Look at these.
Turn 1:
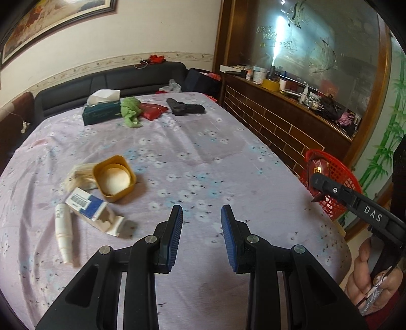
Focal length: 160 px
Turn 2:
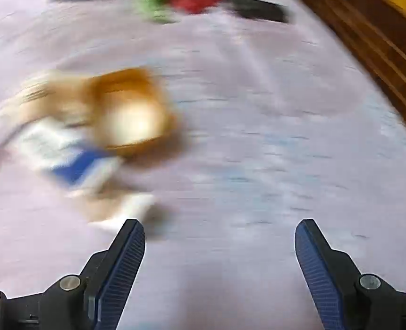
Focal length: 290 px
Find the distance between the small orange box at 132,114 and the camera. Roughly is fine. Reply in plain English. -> Close to 241 mm.
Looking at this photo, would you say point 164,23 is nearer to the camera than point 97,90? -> nope
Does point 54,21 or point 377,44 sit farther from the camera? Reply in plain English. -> Point 377,44, it's more distant.
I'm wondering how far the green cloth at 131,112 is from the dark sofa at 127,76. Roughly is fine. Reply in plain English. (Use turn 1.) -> About 1136 mm.
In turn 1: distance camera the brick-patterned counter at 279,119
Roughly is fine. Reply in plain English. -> It's 735 mm away.
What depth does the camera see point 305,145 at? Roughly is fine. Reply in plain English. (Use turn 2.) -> 282 mm, roughly.
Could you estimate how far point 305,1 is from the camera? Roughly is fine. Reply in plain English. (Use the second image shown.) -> It's 1198 mm away.
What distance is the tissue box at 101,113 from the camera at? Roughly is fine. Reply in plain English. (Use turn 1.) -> Depth: 411 mm.
